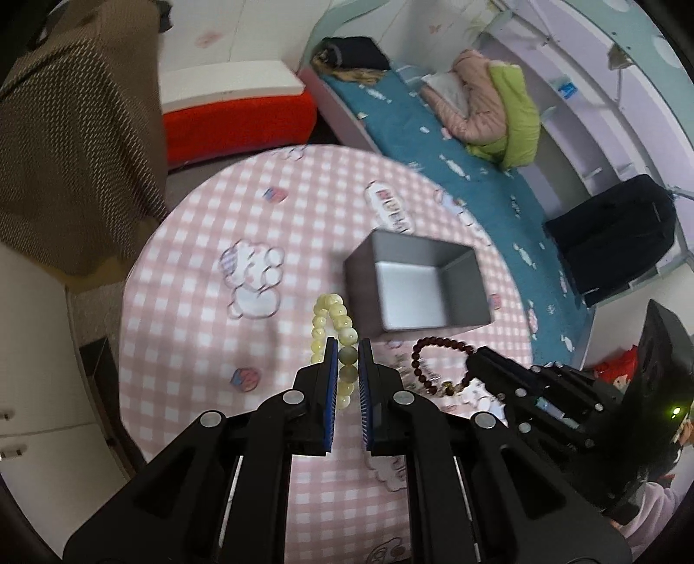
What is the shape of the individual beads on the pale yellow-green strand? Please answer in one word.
Round
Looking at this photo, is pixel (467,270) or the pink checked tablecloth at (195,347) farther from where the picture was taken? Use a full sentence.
Seen from the camera, of pixel (467,270) and the pink checked tablecloth at (195,347) the further one is pixel (467,270).
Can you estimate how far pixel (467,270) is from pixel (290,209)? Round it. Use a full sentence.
Pixel (290,209) and pixel (467,270) are 22 cm apart.
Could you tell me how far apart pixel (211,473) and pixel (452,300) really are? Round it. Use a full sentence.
The distance from pixel (211,473) to pixel (452,300) is 33 cm.
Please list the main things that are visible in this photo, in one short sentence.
The photo shows a table with a pink checked cloth, a grey open box, two beaded bracelets, a bed, some clothing and black gripper parts.
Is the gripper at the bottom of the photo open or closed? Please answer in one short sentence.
The gripper is slightly open, with a narrow gap between its fingers.
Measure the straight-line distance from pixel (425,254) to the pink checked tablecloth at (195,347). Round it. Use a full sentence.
distance from pixel (425,254) to the pink checked tablecloth at (195,347) is roughly 26 cm
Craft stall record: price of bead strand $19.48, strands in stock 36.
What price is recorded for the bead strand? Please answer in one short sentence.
The recorded price of the bead strand is $19.48.
